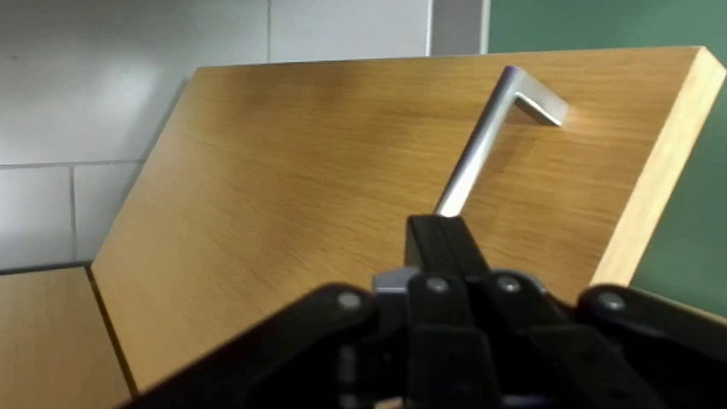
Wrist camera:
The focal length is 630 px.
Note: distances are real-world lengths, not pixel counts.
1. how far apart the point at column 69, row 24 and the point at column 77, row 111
12.2 centimeters.
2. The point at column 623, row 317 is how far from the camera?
11.9 centimeters.
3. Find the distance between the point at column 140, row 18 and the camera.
89.5 centimeters.
